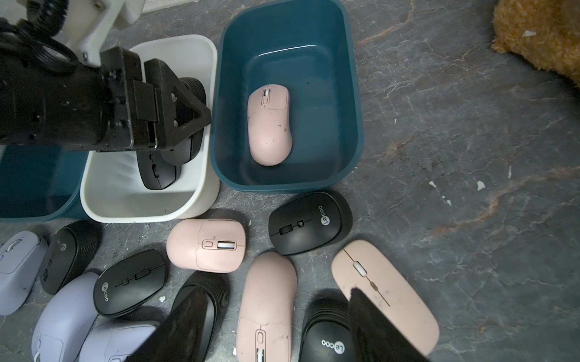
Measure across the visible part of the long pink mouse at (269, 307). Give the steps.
Real size ≈ 5.5 cm
Edge pixels: (240, 305), (292, 309)
Apparent size = √((292 − 240)² + (309 − 305)²) = 52 px
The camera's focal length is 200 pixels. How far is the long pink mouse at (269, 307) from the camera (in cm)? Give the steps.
Depth = focal length × real size ÷ apparent size = 200 × 5.5 ÷ 52 = 21.2 cm
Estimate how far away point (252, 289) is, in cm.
21.7
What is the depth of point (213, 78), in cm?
26.0
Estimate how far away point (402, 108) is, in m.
0.269
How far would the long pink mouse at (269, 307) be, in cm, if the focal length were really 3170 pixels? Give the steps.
Depth = focal length × real size ÷ apparent size = 3170 × 5.5 ÷ 52 = 335.3 cm
